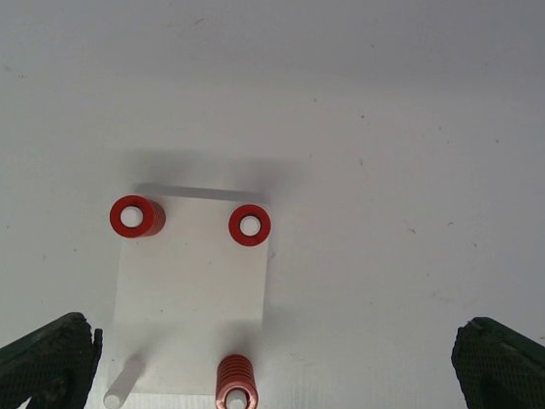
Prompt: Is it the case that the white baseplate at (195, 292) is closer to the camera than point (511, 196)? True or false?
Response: True

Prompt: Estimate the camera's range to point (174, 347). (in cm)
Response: 30.9

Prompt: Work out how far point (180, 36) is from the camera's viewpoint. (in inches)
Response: 13.4

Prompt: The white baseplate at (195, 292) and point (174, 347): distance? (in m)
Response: 0.047

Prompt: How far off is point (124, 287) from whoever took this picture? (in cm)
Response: 30.7

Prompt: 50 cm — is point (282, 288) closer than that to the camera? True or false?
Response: True

